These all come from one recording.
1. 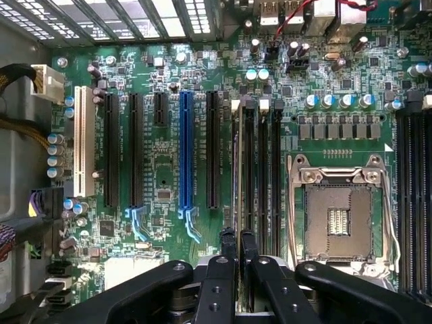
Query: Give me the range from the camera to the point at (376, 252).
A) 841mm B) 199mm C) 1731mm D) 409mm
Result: B) 199mm
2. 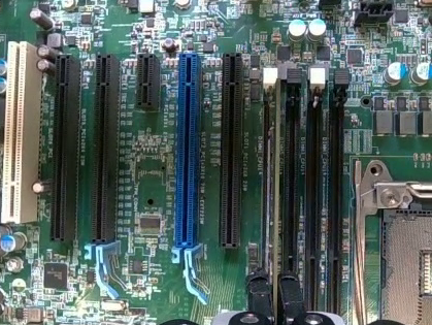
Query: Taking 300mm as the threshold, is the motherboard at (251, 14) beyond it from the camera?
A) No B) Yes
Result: A) No
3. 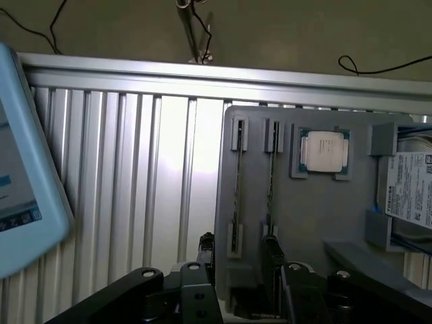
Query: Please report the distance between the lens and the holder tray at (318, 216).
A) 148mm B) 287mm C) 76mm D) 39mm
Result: B) 287mm
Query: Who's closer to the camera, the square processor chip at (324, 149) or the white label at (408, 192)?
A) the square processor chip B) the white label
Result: B) the white label
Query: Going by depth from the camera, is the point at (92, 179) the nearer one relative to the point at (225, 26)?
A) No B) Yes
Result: B) Yes
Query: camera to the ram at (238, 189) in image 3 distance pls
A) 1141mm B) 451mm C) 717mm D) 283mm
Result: D) 283mm
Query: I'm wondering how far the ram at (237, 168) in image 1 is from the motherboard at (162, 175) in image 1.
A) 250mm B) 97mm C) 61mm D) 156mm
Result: C) 61mm
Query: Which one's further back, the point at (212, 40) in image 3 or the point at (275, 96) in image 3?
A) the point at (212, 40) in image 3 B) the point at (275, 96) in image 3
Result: A) the point at (212, 40) in image 3
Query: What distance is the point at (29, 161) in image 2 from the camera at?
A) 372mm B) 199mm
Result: B) 199mm
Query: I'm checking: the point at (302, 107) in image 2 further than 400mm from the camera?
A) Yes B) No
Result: B) No
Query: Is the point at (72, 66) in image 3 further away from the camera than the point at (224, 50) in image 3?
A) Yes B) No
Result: B) No
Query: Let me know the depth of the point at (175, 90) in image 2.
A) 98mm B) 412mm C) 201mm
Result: C) 201mm
